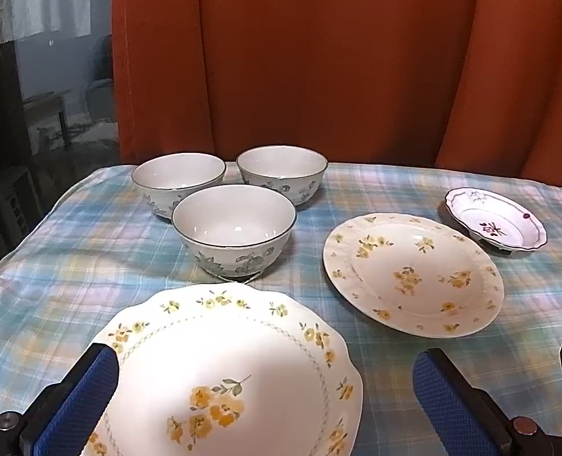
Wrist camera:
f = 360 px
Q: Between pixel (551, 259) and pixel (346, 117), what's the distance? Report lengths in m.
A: 0.419 metres
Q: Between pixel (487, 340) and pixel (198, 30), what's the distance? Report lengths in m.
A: 0.569 metres
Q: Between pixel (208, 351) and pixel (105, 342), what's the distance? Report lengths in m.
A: 0.086 metres
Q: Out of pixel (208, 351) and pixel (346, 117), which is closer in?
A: pixel (208, 351)
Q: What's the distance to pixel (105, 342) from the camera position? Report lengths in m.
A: 0.247 metres
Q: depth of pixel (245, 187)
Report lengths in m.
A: 0.398 metres
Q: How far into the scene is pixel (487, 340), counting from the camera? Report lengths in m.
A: 0.301 metres
